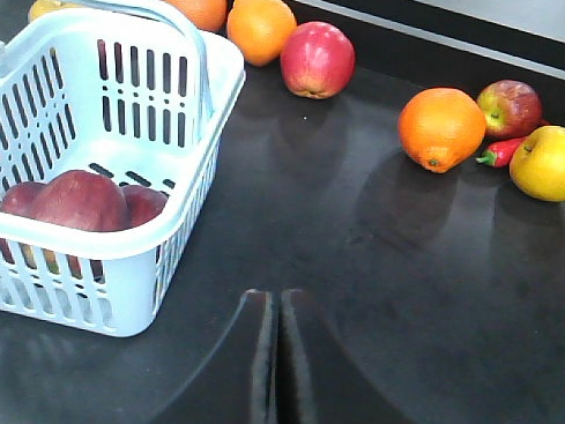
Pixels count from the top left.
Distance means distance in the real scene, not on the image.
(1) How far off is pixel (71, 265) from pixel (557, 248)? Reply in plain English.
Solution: A string stretched from pixel (557, 248) to pixel (71, 265) would measure 0.474 metres.
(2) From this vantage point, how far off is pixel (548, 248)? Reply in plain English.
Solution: The distance from the camera to pixel (548, 248) is 0.599 metres.
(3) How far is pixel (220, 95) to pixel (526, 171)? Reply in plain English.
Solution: The vector from pixel (220, 95) to pixel (526, 171) has a length of 0.352 metres.
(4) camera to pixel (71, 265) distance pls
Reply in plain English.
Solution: The estimated depth of pixel (71, 265) from the camera is 0.400 metres.
